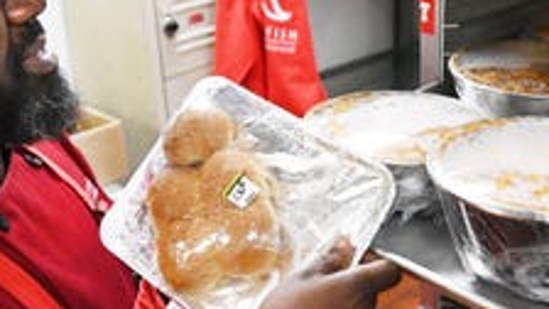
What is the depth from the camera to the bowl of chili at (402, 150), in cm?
114.6
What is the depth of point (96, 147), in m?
2.670
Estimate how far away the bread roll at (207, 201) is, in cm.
109.7
